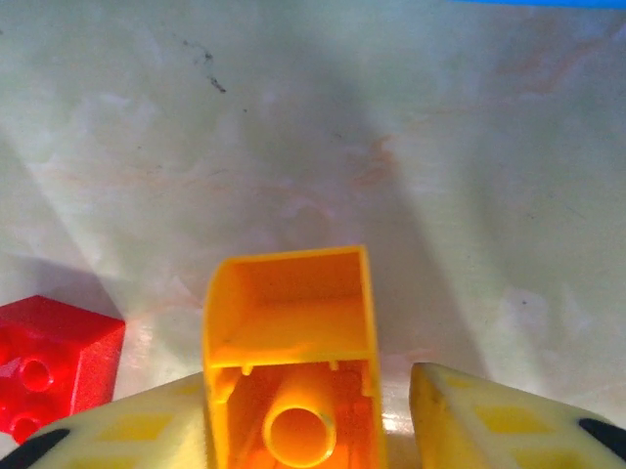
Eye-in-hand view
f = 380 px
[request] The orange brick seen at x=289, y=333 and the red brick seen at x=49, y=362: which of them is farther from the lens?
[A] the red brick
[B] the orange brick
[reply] A
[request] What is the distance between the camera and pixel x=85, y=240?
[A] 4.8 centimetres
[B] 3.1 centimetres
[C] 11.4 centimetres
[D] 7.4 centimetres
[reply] C
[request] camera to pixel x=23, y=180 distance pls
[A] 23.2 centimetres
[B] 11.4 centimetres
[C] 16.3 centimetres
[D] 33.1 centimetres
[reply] B
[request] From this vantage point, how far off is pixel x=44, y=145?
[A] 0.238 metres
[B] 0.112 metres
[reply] B
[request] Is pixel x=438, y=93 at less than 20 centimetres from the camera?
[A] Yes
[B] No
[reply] A
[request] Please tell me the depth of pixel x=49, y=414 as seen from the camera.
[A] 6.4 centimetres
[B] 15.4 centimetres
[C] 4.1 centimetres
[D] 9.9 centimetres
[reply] D
